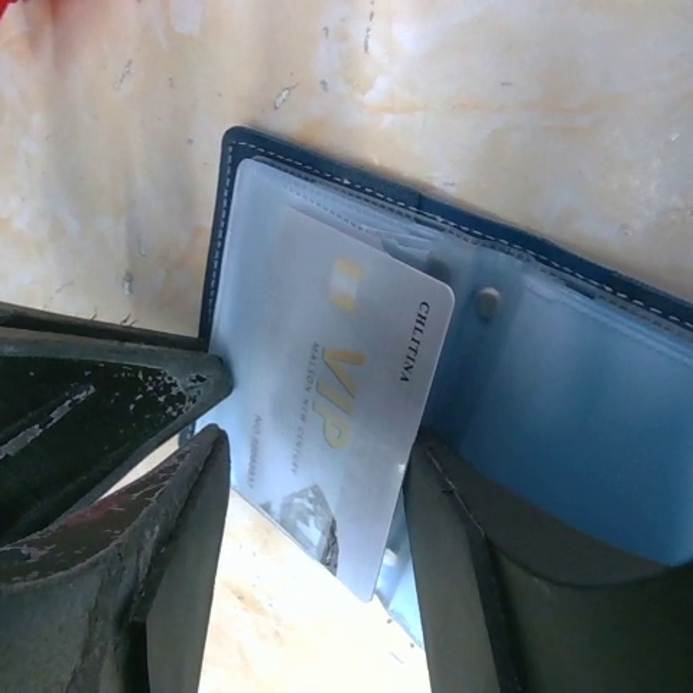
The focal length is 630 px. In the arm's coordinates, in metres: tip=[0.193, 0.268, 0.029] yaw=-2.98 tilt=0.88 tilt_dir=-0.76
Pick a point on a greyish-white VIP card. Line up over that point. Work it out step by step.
Greyish-white VIP card: pixel (332, 316)
Where the gripper would land: (328, 432)
Gap right in the picture ≈ 0.002 m
Gap up in the picture ≈ 0.029 m
Picture right, in the arm's axes = (cos(yaw), sin(yaw)) = (cos(-2.98), sin(-2.98)) = (-0.987, -0.161)
Picture up, in the arm's axes = (-sin(yaw), cos(yaw)) = (0.161, -0.987)
Move = gap right · picture right + gap up · picture up = 0.002 · (-0.987, -0.161) + 0.029 · (0.161, -0.987) = (0.003, -0.029) m
Target = tip + move = (0.193, 0.268) + (0.003, -0.029) = (0.196, 0.239) m
Distance to move = √(0.003² + (-0.029)²) = 0.029 m
Lined up already (within 0.02 m)? 0.029 ≥ 0.02, so no
